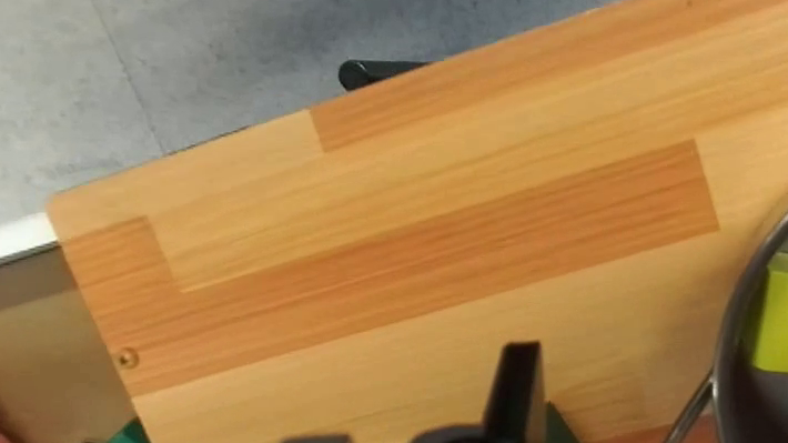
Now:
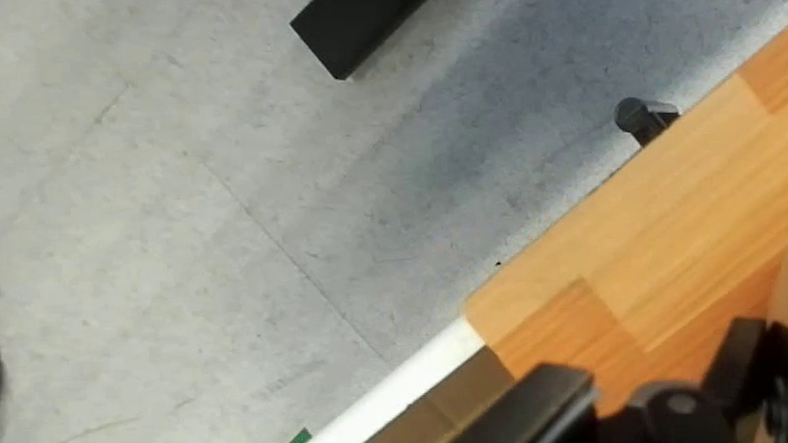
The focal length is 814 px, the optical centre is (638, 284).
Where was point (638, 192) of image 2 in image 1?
[208, 168]
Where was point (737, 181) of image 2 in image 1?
[288, 191]
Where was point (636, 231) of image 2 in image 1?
[199, 197]
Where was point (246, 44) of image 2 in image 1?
out of view
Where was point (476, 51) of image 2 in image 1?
out of view
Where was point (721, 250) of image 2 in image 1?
[262, 239]
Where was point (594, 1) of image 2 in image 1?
out of view
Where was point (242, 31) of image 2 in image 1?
out of view
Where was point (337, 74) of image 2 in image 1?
out of view
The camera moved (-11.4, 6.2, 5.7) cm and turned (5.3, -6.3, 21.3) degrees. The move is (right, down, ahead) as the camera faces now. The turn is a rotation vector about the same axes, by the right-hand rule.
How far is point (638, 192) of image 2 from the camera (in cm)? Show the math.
Same point in image 1: (208, 168)
Lens distortion: small
With the camera's turn undone = (208, 168) rotated by (-5.3, 6.3, -21.3) degrees = (317, 386)
Shift in x = 317 - 638 = -321 px
Pixels from centre = 317 - 638 = -321 px
Depth = (focal length × move right - pixels from centre × move ahead) / shift = (814 × (-11.4) - (-321) × 5.7) / (-321) = (-9279.6 - (-1829.7)) / (-321) = -7449.9 / (-321) = 23.2 cm
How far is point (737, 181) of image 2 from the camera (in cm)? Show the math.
Same point in image 1: (288, 191)
Lens distortion: small
With the camera's turn undone = (288, 191) rotated by (-5.3, 6.3, -21.3) degrees = (392, 379)
Shift in x = 392 - 737 = -345 px
Pixels from centre = 392 - 638 = -246 px
Depth = (focal length × move right - pixels from centre × move ahead) / shift = (814 × (-11.4) - (-246) × 5.7) / (-345) = (-9279.6 - (-1402.2)) / (-345) = -7877.4 / (-345) = 22.8 cm
